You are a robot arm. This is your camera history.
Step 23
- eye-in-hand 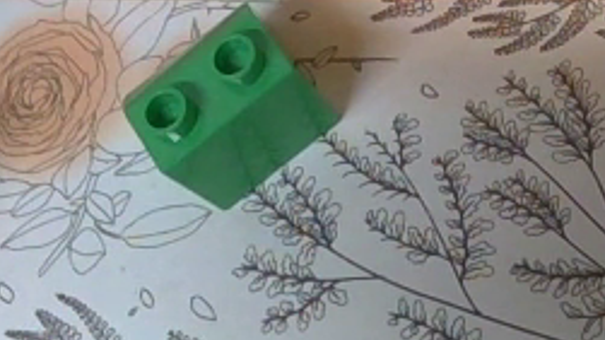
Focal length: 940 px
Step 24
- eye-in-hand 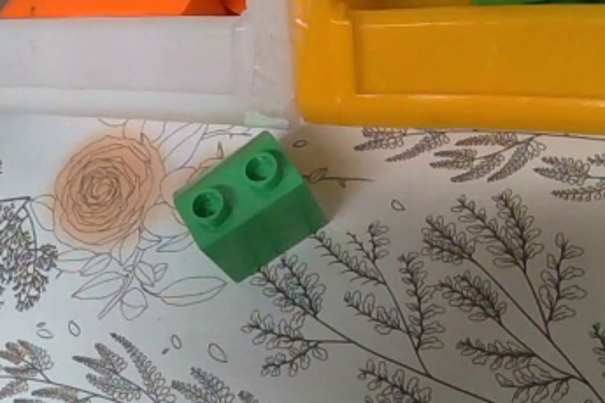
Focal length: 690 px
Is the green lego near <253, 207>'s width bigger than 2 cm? yep
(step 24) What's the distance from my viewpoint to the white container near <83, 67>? 19.7 cm
